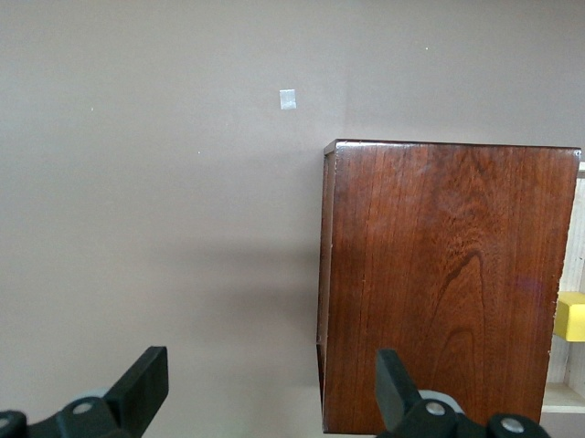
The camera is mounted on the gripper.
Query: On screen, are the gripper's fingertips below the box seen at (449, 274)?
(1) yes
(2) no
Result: (1)
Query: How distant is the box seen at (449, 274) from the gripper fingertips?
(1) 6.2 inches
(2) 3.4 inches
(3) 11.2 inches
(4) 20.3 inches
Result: (3)
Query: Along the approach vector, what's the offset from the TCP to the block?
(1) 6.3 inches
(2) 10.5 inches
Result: (2)
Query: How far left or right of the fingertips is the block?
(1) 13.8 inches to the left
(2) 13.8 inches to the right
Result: (2)
